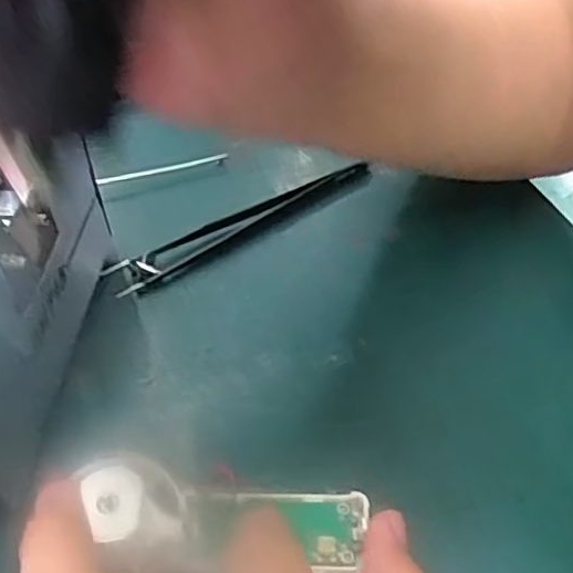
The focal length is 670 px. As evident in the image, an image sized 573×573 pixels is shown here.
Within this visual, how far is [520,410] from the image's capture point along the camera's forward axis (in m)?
0.240

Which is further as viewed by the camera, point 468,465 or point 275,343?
point 275,343

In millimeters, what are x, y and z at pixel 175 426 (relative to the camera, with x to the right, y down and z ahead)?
(-39, 49, 236)

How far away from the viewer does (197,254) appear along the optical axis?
0.285m

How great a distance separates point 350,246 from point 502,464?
0.374 feet

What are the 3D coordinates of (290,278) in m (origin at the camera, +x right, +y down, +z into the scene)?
(0.002, -0.004, 0.285)

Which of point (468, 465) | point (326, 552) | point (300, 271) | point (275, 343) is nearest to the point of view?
point (326, 552)

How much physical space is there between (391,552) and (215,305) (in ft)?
0.399

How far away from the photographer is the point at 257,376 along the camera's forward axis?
24.7 centimetres

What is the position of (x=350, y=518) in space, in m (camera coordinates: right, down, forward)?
(0.019, 0.071, 0.204)

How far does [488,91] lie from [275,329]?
11.8 cm

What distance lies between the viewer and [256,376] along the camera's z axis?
0.247 m

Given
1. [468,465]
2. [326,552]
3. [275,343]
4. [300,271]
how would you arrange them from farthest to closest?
[300,271]
[275,343]
[468,465]
[326,552]

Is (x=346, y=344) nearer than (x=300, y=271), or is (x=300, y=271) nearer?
(x=346, y=344)

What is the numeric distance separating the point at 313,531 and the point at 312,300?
103mm

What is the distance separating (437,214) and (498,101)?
72 mm

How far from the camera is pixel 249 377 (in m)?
0.247

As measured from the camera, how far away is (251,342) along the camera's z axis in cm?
25.8

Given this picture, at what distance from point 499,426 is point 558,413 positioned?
2.2 centimetres

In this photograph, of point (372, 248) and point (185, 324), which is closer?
point (185, 324)

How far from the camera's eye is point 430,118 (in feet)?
0.740

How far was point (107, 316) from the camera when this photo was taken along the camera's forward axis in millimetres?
268

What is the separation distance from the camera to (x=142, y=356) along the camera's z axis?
25.5cm
